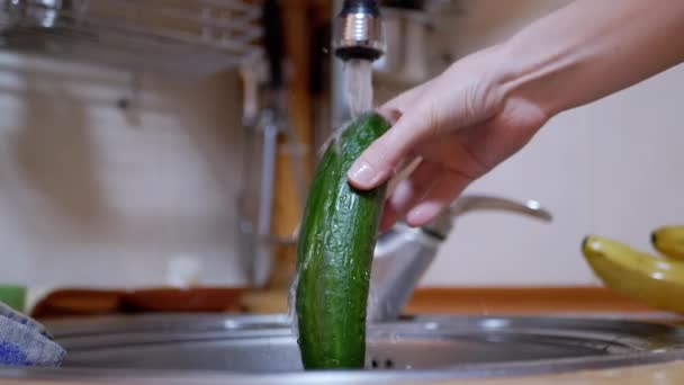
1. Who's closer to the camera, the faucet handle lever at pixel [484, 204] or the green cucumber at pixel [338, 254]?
The green cucumber, I think.
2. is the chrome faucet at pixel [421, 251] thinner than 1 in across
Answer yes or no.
No
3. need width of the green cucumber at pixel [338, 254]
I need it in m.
I'd put it at 0.056 m.
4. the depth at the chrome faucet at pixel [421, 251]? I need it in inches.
51.1 in or so.
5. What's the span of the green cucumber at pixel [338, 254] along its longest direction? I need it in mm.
around 190 mm
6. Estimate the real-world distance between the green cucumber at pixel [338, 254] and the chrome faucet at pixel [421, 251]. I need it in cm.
It comes to 42.3 cm.
